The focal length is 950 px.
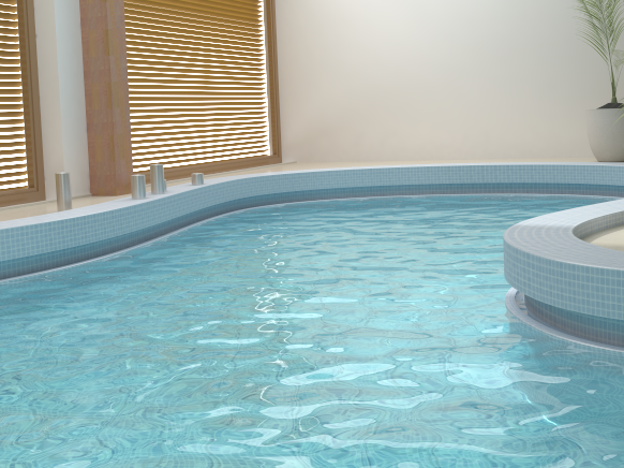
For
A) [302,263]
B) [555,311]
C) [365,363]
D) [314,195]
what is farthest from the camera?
[314,195]

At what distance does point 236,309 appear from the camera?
16.3 ft

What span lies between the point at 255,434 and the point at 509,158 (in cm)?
1023

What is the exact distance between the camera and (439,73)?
42.4ft

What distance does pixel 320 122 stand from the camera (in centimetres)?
1371

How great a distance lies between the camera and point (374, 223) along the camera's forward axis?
8.31 metres

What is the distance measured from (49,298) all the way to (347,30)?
28.6 feet

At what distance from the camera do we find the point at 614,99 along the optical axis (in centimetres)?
1120

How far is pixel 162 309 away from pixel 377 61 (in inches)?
348

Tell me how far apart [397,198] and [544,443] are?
786 cm

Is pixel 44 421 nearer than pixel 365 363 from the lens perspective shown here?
Yes

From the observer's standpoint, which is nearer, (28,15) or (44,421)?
(44,421)

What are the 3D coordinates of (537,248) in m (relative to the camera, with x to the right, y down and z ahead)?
(1.03, 0.07, 4.29)

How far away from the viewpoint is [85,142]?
9303 millimetres

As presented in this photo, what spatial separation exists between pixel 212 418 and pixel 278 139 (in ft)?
35.6

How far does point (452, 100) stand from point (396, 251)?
6706mm

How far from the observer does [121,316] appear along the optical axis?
16.2 ft

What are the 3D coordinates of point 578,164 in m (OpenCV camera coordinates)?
(2.82, -0.73, 9.87)

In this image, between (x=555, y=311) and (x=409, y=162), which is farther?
(x=409, y=162)

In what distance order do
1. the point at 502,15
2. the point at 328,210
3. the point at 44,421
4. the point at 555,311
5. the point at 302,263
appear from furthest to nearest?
the point at 502,15
the point at 328,210
the point at 302,263
the point at 555,311
the point at 44,421

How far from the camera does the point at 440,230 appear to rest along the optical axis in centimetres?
768

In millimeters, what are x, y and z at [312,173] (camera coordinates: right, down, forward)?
(9, -673, 10549)

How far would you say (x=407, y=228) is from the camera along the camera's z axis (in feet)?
25.9
